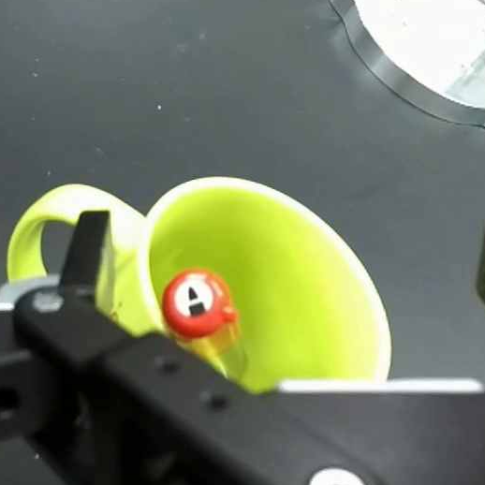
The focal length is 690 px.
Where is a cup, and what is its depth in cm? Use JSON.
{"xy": [226, 227], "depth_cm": 24.1}
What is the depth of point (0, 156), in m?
0.326
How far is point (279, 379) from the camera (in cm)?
24.5
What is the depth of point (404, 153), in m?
0.478
